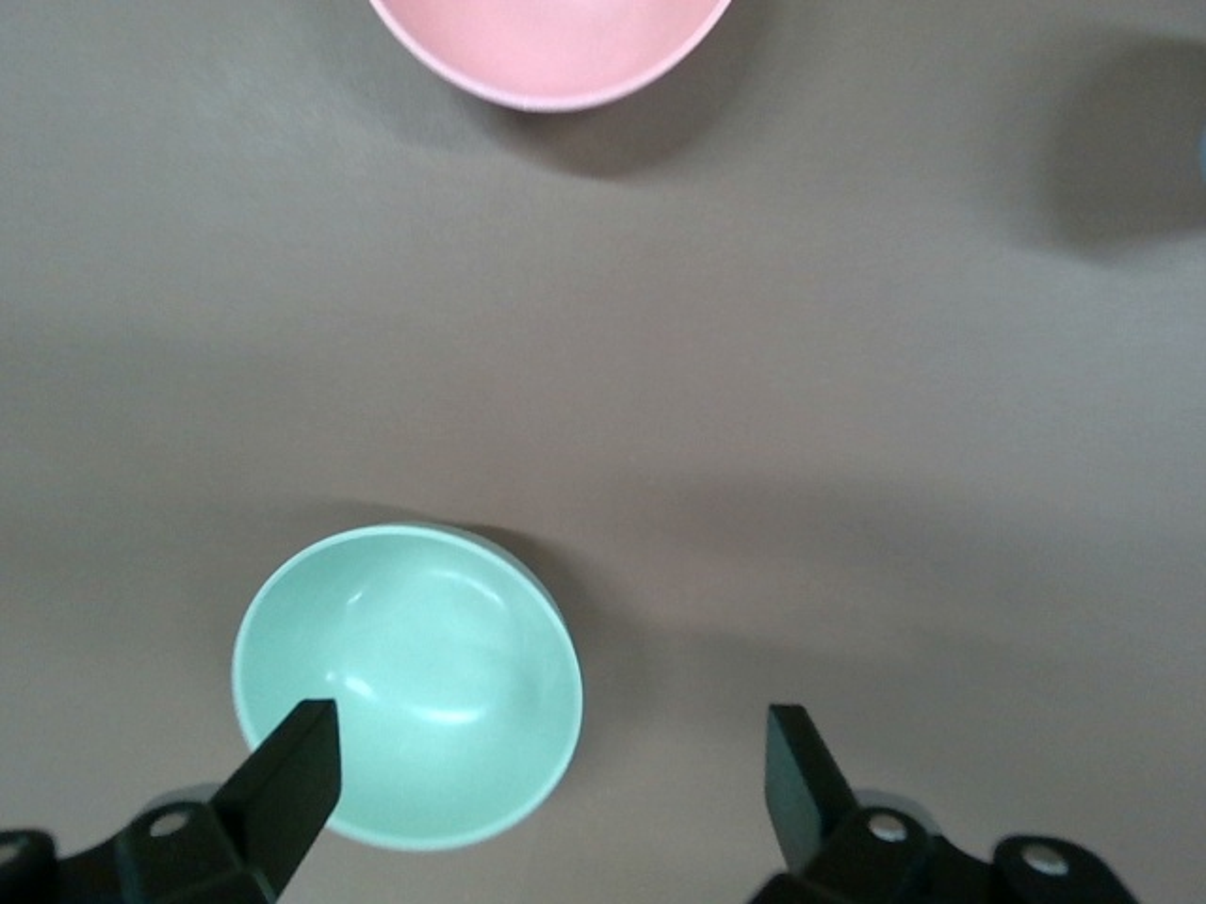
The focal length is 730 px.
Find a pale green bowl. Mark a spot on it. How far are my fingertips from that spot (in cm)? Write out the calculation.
Where the fingertips would meet: at (559, 720), depth ~ 16.4 cm
Pale green bowl: at (421, 626), depth ~ 32.5 cm
Forward = object depth - fingertip depth = 32.5 - 16.4 = 16.1 cm
Right of the fingertips ~ -7.3 cm
Down from the fingertips ~ 1.7 cm
Straight-line distance = sqrt(forward**2 + right**2 + down**2) = sqrt(16.1**2 + (-7.3)**2 + 1.7**2) = 17.8 cm
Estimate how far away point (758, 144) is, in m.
0.29
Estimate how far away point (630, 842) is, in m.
0.35
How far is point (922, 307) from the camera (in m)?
0.30
